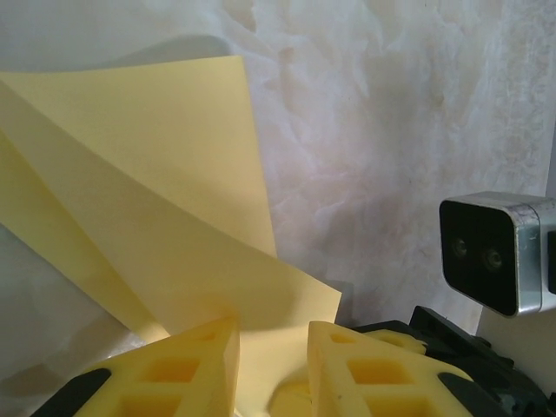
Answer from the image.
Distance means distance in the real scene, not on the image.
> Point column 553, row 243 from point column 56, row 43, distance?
140 millimeters
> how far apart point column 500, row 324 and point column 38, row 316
161 millimeters
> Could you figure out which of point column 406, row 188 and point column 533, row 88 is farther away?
point column 533, row 88
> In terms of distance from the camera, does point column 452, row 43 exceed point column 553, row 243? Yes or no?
yes
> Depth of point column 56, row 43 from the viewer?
74 millimeters
